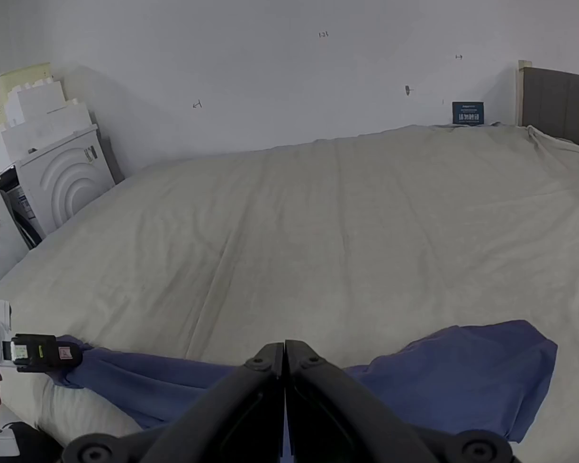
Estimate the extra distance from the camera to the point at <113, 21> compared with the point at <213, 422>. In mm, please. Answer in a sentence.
Along the optical axis, the point at <113, 21> is offset behind the point at <213, 422> by 874 mm.
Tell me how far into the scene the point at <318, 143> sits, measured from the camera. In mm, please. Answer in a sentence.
The estimated depth of the point at <318, 143> from the camera is 1052 mm.
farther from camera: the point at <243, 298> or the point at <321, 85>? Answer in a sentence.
Seen from the camera, of the point at <243, 298> and the point at <321, 85> the further one is the point at <321, 85>.
